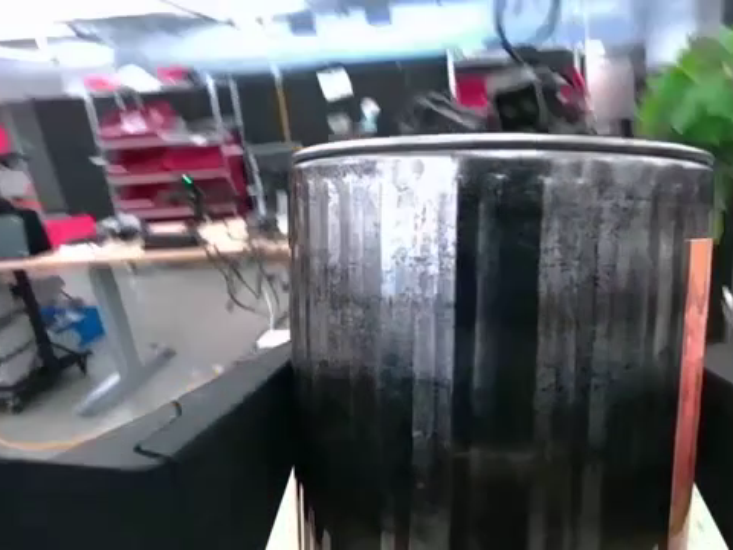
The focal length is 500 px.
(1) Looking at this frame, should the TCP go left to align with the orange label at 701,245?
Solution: no
